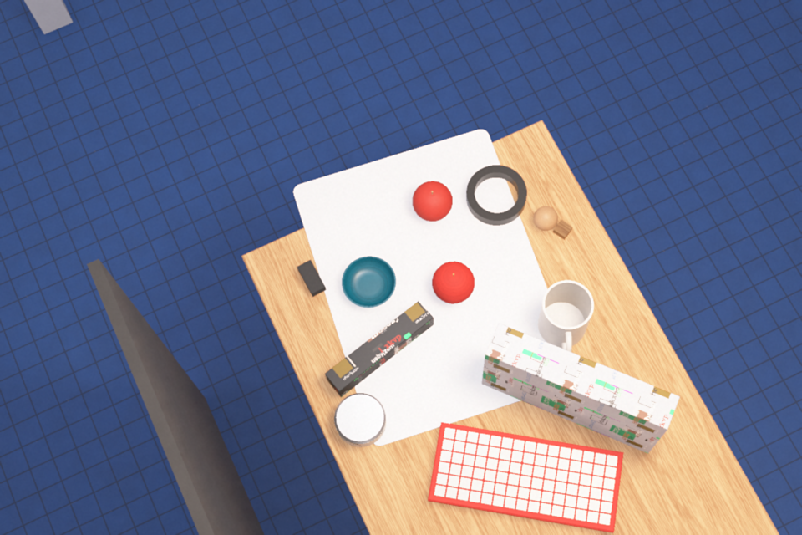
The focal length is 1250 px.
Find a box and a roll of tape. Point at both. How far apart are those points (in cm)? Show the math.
Box: at (577, 389), depth ≈ 189.7 cm
Roll of tape: at (505, 175), depth ≈ 220.1 cm
Gap in the image plane ≈ 35.4 cm
Depth gap = 220.1 − 189.7 = 30.4 cm
Total distance = √(gap in the image plane² + depth gap²) = √(35.4² + 30.4²) = 46.7 cm
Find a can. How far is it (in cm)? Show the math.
Position in the image: (360, 420)
Edges: (360, 393), (360, 446)
Span in pixels = 446 − 393 = 53 px
True span ≈ 8.8 cm
Depth = focal length × true span / span in pixels = 1250 × 8.8 / 53 = 207.5 cm
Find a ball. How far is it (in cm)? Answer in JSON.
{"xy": [545, 218], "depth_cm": 215.0}
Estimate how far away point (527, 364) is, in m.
1.912
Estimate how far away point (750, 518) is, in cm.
201.3
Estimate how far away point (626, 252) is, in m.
2.936
